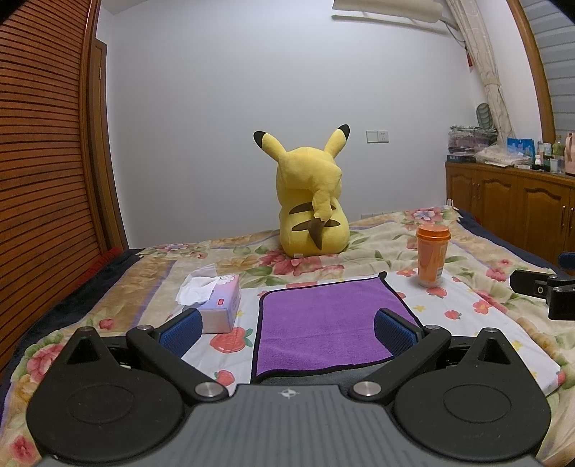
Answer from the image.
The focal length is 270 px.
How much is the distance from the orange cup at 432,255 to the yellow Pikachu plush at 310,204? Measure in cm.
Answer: 41.2
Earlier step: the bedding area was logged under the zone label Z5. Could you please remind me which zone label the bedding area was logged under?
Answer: Zone label Z5
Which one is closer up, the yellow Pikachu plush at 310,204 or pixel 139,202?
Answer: yellow Pikachu plush at 310,204
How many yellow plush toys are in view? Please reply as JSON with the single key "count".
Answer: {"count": 1}
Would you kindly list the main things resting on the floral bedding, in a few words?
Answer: Pikachu plush, tissue box, orange cup, purple cloth
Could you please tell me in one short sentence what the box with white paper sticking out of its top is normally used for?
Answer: It is used to hold and dispense tissues.
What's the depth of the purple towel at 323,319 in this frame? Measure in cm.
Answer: 47.5
